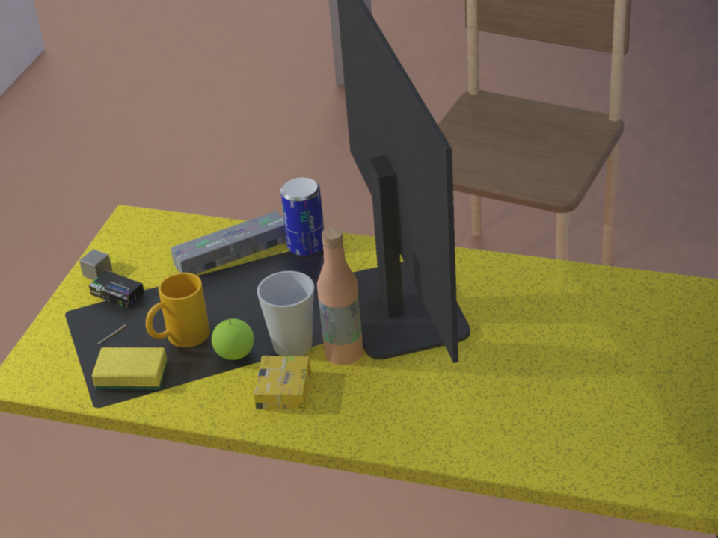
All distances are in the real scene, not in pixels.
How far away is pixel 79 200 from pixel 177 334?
209.1 centimetres

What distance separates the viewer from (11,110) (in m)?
4.617

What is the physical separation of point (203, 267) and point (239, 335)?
252 mm

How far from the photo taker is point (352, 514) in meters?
3.105

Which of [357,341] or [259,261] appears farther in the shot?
[259,261]

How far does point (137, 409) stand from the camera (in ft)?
6.846

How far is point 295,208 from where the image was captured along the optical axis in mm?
2294

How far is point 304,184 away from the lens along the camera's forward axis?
7.591ft

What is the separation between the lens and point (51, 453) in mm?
3322

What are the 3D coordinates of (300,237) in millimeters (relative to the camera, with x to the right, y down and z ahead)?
(-99, -52, 2331)

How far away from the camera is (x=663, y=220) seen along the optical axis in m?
3.891

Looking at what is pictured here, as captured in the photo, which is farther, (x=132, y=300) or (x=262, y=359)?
(x=132, y=300)

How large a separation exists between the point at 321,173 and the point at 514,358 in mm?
2148

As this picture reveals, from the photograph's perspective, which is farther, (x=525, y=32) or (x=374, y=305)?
(x=525, y=32)

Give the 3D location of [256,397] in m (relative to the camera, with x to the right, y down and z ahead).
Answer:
(-0.151, 0.191, 2.054)

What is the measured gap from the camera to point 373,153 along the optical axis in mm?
2172

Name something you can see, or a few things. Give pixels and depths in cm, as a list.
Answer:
- box [283, 382]: 206.5 cm

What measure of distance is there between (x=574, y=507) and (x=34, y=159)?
2878 mm
